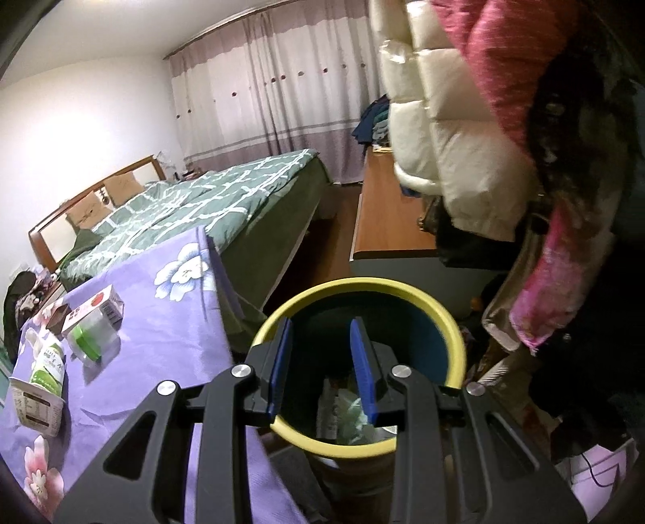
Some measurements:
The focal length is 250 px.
Of the surface at 252,191 and the yellow-rimmed bin at 454,331, which lies nearer to the camera?
Answer:
The yellow-rimmed bin at 454,331.
Could you estimate how far the surface at 382,100 is from the camera, in centimeters? Don't use digits.
Answer:
Two hundred ten centimetres.
How far into the scene is the surface at 460,165, counting from the camera, in centimeters? Don't use digits.
Answer:
Twenty-one centimetres.
i need the depth for the surface at 377,55
Measure in centimeters. Don't use digits.
Answer:
Two hundred centimetres.
Which one is deeper in the image, the surface at 378,96 or the surface at 202,410?
Answer:
The surface at 378,96.
Quick sanity check: the surface at 323,267 more than 80 centimetres out from the camera?
Answer:
Yes.
Estimate the distance that separates the yellow-rimmed bin at 454,331 and the surface at 377,55. Measure in centimeters. Don't use digits.
Answer:
Three hundred three centimetres.
